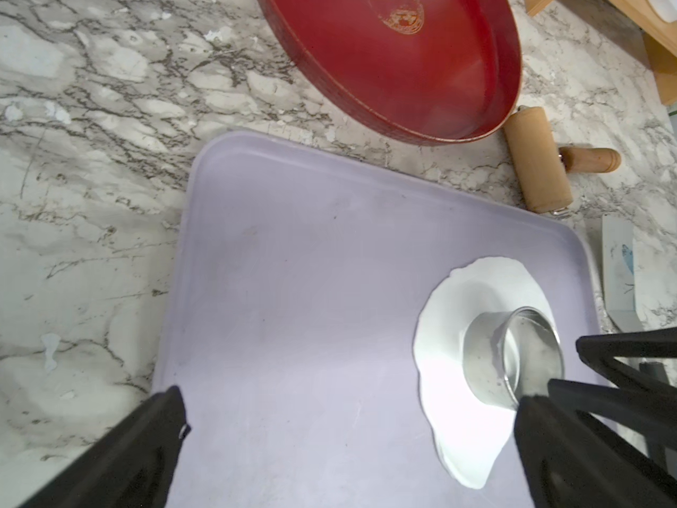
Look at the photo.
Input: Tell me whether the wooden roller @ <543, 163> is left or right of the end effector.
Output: I'd say right.
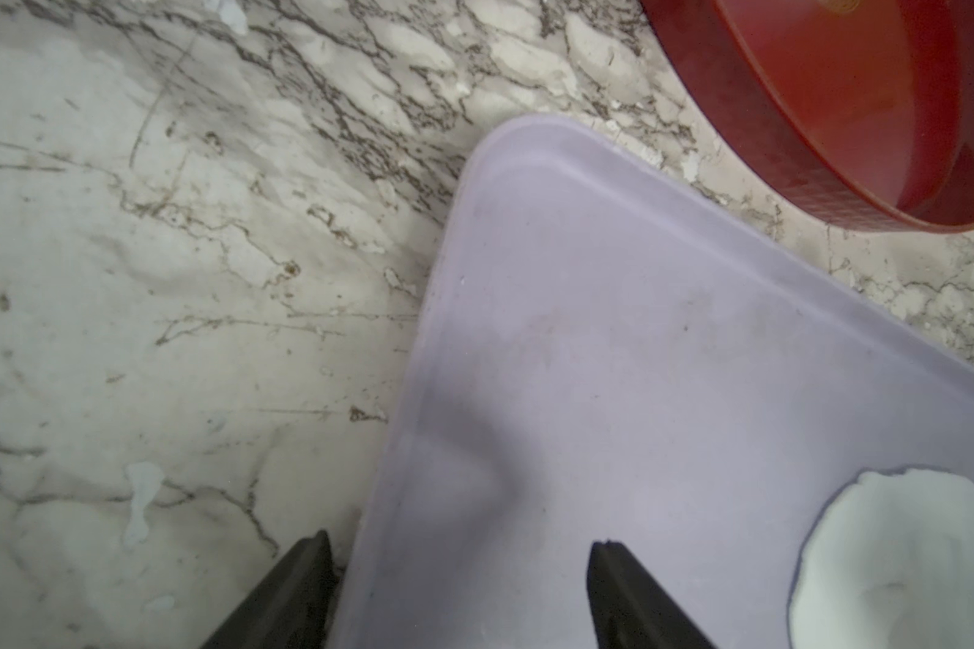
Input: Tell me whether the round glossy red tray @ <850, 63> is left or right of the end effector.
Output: I'd say right.
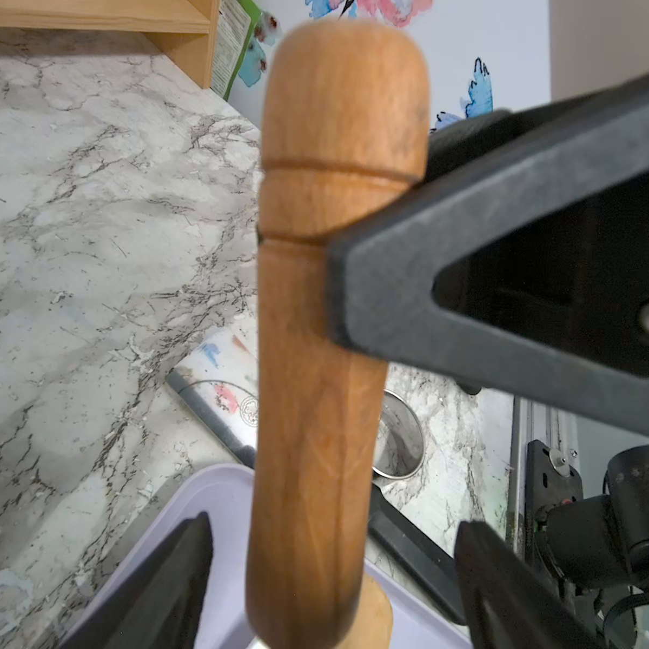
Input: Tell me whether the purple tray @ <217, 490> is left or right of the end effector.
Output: I'd say left.
